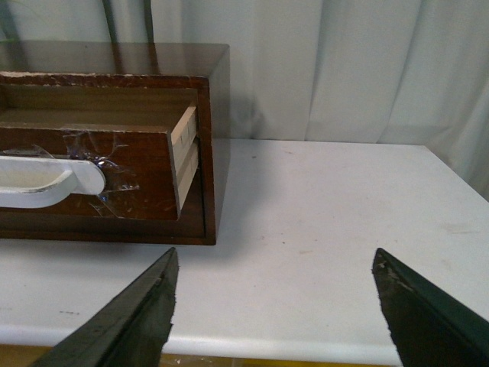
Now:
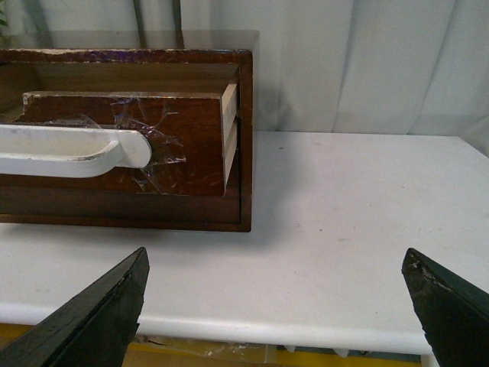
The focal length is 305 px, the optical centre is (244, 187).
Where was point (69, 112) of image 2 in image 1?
[23, 143]
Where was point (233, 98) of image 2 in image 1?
[190, 122]
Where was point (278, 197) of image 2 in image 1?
[246, 209]
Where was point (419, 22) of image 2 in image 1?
[384, 38]
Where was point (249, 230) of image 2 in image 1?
[214, 243]
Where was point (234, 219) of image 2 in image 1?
[199, 233]
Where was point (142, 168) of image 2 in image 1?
[97, 194]
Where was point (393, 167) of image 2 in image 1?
[359, 177]
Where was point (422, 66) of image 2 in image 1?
[388, 80]
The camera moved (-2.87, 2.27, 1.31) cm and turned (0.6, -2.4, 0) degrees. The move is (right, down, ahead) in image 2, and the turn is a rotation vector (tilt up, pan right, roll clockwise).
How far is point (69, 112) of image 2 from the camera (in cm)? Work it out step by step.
In image 1: (23, 143)
Lens distortion: small
Corrected for the turn = (23, 143) rotated by (-0.6, 2.4, 0) degrees = (42, 147)
Parallax in y = 147 - 112 = 35 px
Pixels from centre = 147 - 187 = -40 px
Depth = (focal length * move down - pixels from centre * move ahead) / parallax = (305 * 2.27 - (-40) * 1.31) / 35 = (692.35 - (-52.4)) / 35 = 744.75 / 35 = 21.3 cm
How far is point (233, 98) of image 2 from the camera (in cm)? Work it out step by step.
In image 1: (190, 122)
Lens distortion: small
Corrected for the turn = (190, 122) rotated by (-0.6, 2.4, 0) degrees = (203, 126)
Parallax in x = 203 - 233 = -30 px
Pixels from centre = 203 - 244 = -41 px
Depth = (focal length * move right - pixels from centre * move ahead) / parallax = (305 * (-2.87) - (-41) * 1.31) / (-30) = (-875.35 - (-53.71)) / (-30) = -821.64 / (-30) = 27.4 cm
